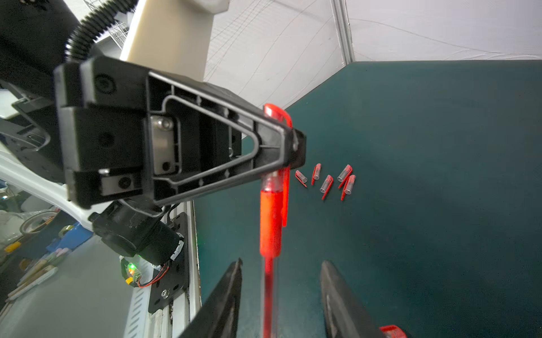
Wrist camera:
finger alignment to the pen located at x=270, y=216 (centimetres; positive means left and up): [0.4, 2.9]
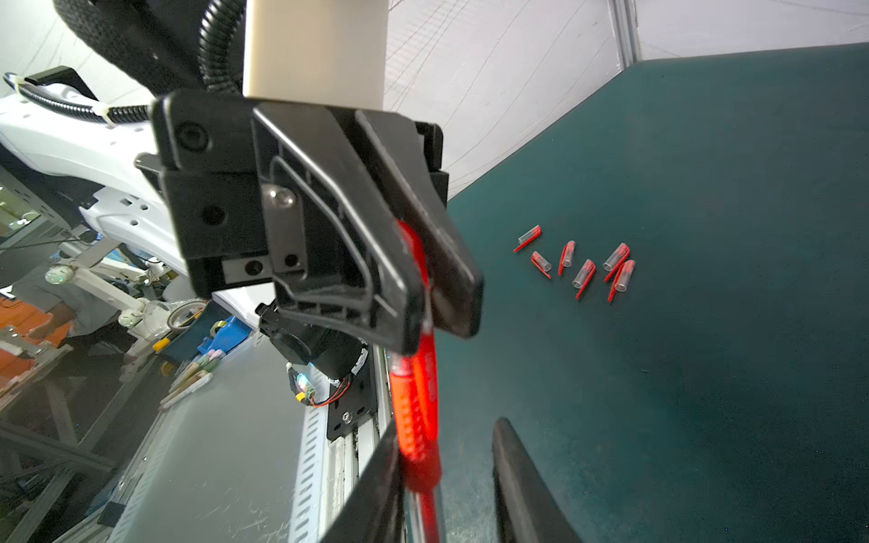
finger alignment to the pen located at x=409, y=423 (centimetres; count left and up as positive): [0.9, 2.0]
